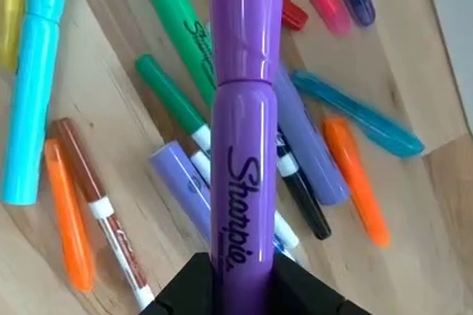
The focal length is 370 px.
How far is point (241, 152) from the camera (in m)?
0.09
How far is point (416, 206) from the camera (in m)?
0.23
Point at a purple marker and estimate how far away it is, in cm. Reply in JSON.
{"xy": [246, 18], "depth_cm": 8.2}
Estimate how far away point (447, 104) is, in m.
0.21
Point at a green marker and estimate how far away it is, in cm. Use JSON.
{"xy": [185, 30], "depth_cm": 17.7}
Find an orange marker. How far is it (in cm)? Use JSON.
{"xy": [337, 129], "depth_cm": 20.4}
